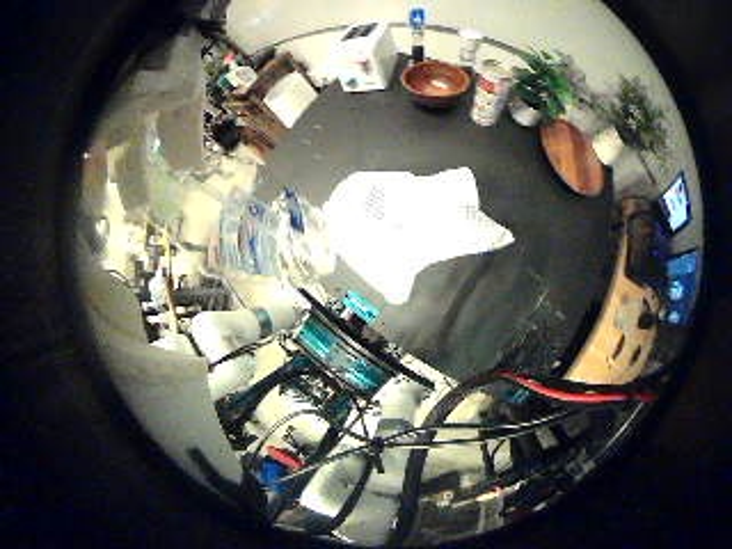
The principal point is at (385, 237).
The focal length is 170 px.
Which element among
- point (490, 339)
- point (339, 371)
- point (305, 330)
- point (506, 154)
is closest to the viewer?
point (490, 339)

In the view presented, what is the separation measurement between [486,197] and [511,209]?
6.9 cm

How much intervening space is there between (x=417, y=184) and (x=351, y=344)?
0.484 metres

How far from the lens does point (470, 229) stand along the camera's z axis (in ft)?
1.104

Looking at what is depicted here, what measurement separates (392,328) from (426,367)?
42.77 inches

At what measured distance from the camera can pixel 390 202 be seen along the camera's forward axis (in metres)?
0.357

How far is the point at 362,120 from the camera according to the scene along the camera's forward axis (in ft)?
1.529

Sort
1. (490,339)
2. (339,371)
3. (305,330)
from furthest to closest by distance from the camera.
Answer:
1. (305,330)
2. (339,371)
3. (490,339)

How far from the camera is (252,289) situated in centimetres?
130.6

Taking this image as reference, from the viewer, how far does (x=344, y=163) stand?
451 millimetres

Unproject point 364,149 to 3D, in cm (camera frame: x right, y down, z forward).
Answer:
(-7.0, -22.9, 44.6)

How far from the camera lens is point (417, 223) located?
1.162ft

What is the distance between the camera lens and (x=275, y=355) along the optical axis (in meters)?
1.211

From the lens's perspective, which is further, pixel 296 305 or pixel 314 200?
pixel 296 305

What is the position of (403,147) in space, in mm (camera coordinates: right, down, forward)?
(37, -224, 426)

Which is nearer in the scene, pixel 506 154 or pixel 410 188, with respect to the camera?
pixel 410 188

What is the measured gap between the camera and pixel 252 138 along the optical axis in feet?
4.181

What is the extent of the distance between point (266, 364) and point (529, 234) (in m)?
2.282

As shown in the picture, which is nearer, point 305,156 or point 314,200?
point 314,200

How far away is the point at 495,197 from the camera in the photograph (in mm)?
365

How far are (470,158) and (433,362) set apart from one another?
0.505 meters

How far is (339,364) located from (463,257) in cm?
49.0

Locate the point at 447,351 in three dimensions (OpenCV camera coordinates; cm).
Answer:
(13.2, 27.5, 33.3)
